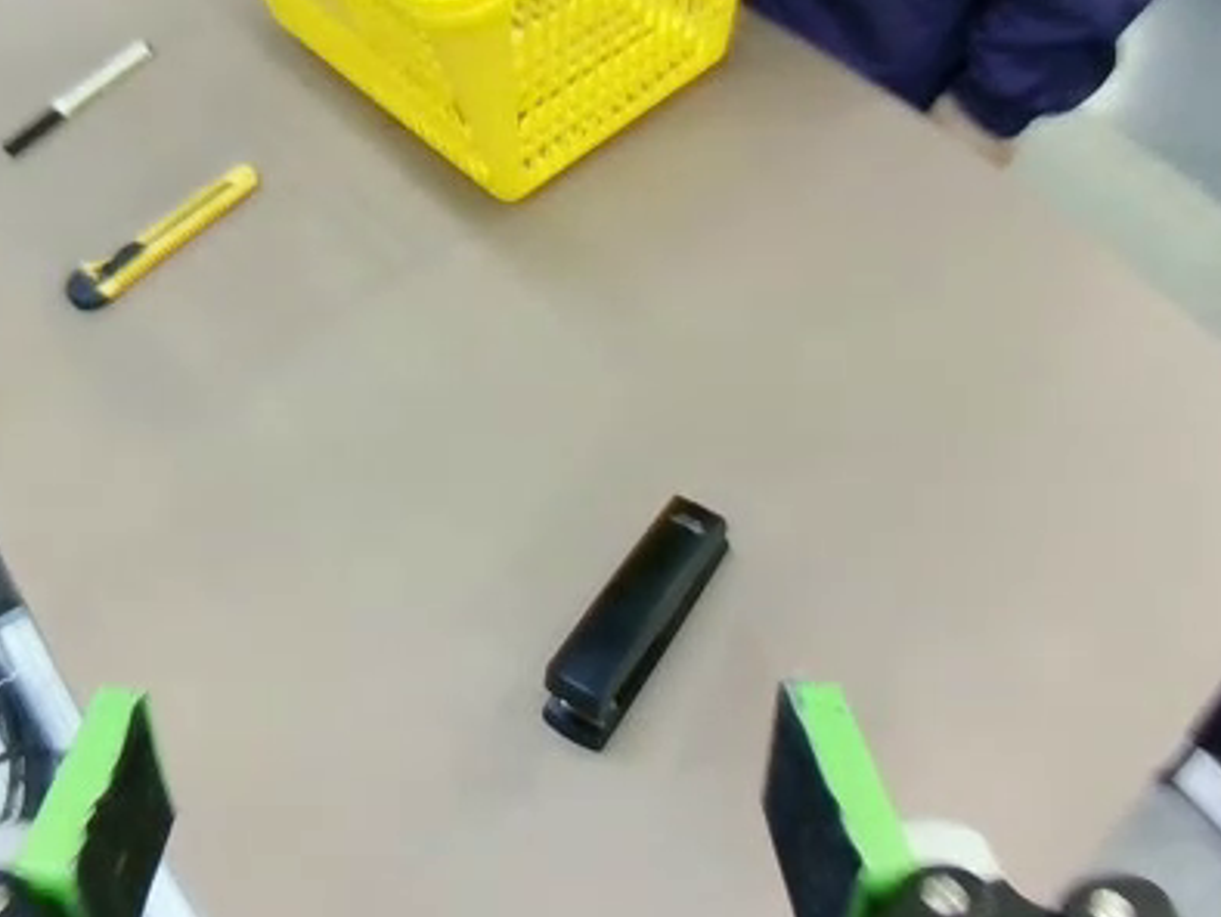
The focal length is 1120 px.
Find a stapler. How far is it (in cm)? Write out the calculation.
Pixel: (636, 621)
Edges: (559, 733), (702, 508)
Size in the image = √((702 − 559)² + (733 − 508)²) = 267 px
Real size ≈ 12.0 cm
Distance from the camera = focal length × real size / size in the image = 1120 × 12.0 / 267 = 50.3 cm
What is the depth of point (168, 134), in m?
0.769
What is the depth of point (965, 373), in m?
0.552
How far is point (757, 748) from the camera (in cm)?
46.9
